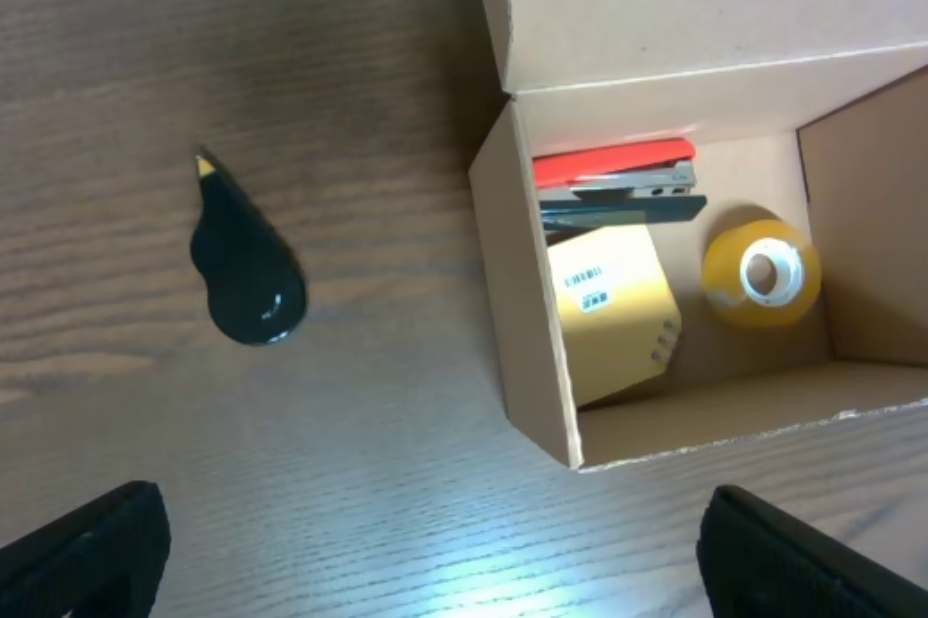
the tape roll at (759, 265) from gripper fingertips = 0.276 meters
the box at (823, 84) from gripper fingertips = 0.266 meters
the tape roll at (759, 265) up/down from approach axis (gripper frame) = 0.039 meters down
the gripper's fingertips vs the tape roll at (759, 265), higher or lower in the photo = lower
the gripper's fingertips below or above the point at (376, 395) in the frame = below
